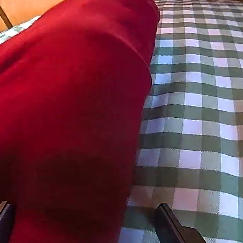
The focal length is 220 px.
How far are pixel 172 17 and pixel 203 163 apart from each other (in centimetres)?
22.9

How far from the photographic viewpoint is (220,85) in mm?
176

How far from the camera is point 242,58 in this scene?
196mm

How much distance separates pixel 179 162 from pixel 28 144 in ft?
0.291

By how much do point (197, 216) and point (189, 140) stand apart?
2.03 inches

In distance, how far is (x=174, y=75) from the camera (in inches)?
7.64

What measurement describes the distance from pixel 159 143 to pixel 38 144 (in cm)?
8.0

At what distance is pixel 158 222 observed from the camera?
0.332 feet

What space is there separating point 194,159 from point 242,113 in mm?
57

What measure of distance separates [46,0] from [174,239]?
0.545 metres

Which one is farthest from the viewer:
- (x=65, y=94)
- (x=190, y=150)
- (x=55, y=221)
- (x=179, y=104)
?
(x=179, y=104)

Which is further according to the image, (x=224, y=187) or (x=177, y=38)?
(x=177, y=38)

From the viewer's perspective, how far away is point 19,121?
10.7cm

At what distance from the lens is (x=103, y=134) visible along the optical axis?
0.107 meters

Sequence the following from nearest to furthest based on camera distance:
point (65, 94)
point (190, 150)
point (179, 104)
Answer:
point (65, 94) → point (190, 150) → point (179, 104)

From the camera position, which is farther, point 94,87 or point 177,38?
point 177,38

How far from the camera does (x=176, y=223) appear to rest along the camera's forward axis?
9.0 cm

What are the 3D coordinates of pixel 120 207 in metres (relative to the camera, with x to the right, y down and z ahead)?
(0.000, 0.041, 0.102)

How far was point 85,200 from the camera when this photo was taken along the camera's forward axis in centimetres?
9.4

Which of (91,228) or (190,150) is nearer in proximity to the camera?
(91,228)

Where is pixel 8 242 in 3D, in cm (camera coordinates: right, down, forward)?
(-5.2, 5.6, 8.4)

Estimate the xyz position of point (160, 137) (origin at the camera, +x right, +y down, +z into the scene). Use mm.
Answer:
(27, 10, 151)

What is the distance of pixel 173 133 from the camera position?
151mm
